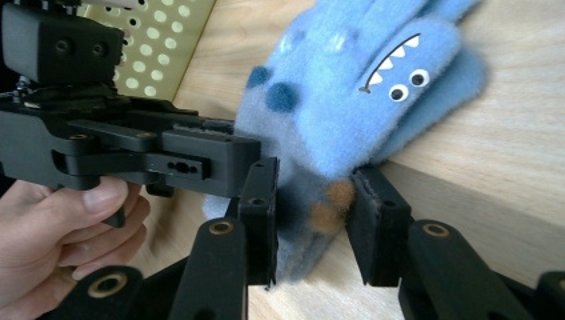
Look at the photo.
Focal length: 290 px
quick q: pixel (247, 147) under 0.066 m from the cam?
Nope
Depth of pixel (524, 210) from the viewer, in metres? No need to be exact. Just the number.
0.08
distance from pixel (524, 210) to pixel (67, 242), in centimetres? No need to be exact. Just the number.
19
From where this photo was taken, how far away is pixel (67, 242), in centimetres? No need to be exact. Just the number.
15
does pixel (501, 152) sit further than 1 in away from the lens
Yep
